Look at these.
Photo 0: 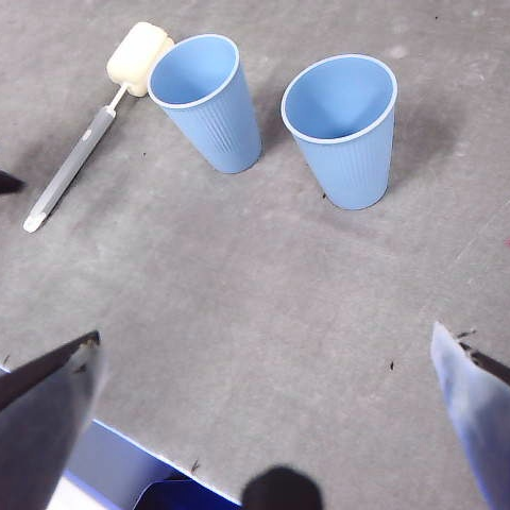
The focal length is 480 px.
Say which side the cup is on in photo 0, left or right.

right

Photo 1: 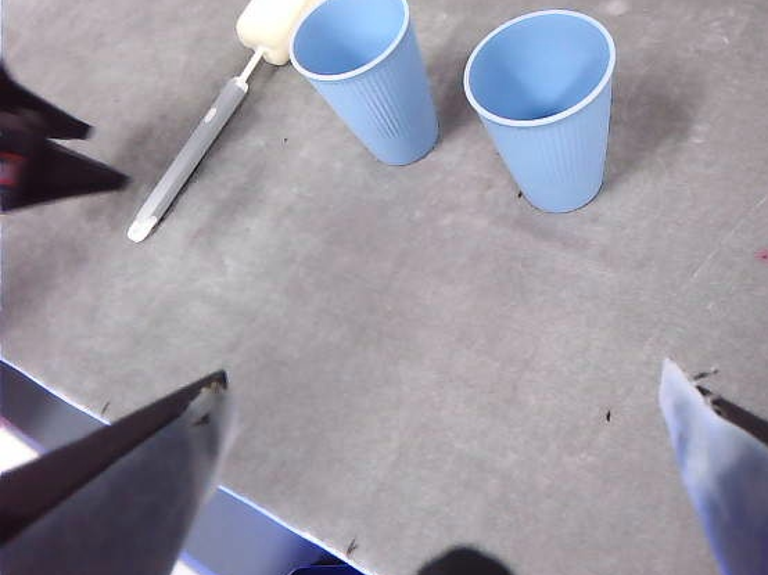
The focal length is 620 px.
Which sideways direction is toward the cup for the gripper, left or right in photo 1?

right

